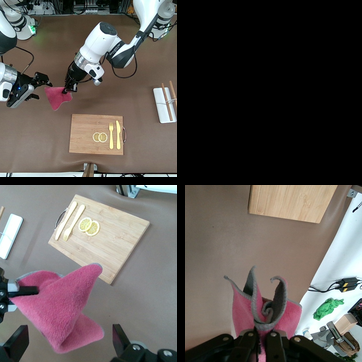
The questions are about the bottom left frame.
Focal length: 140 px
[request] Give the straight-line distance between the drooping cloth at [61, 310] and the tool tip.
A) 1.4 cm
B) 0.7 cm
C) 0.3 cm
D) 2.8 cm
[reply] D) 2.8 cm
